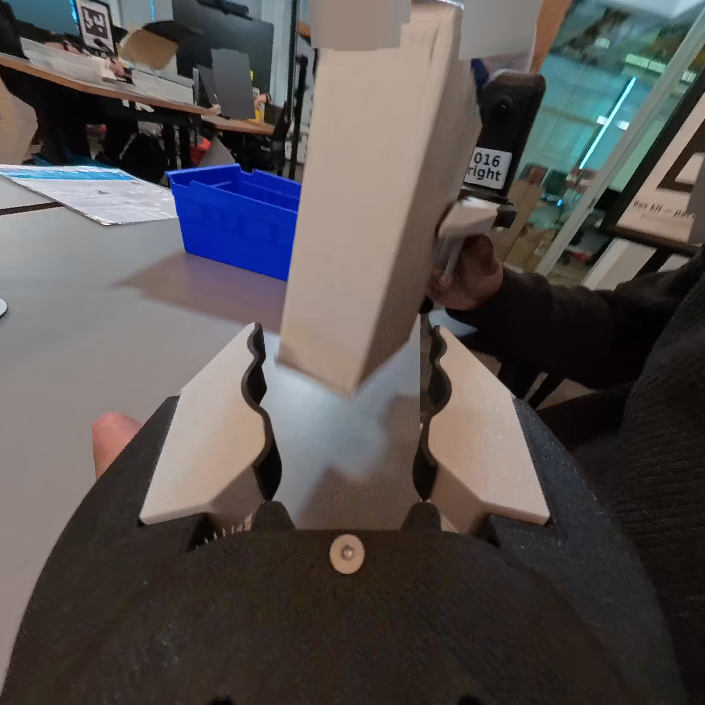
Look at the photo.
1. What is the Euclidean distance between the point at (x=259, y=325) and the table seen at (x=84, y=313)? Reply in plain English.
The distance from the point at (x=259, y=325) to the table seen at (x=84, y=313) is 27.0 cm.
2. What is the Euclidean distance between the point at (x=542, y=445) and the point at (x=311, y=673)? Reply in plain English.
The distance from the point at (x=542, y=445) to the point at (x=311, y=673) is 6.6 cm.
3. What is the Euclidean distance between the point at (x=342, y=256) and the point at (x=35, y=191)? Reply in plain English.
The distance from the point at (x=342, y=256) to the point at (x=35, y=191) is 63.4 cm.
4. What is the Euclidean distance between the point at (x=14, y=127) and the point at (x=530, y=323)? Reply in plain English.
The distance from the point at (x=14, y=127) to the point at (x=530, y=323) is 291.4 cm.
